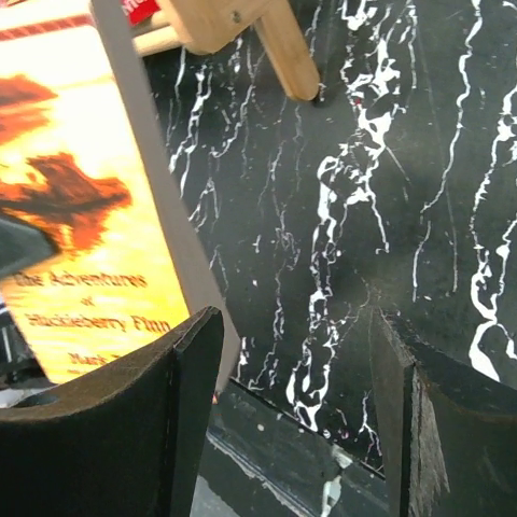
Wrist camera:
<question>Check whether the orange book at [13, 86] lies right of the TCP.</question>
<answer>no</answer>
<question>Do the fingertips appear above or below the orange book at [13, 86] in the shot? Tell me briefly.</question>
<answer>In the shot, the fingertips are below the orange book at [13, 86].</answer>
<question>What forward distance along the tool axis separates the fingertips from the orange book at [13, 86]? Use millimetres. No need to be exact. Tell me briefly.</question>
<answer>Close to 75 mm.</answer>
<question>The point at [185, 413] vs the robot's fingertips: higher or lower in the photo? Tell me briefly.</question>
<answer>The point at [185, 413] is lower in the photo.</answer>
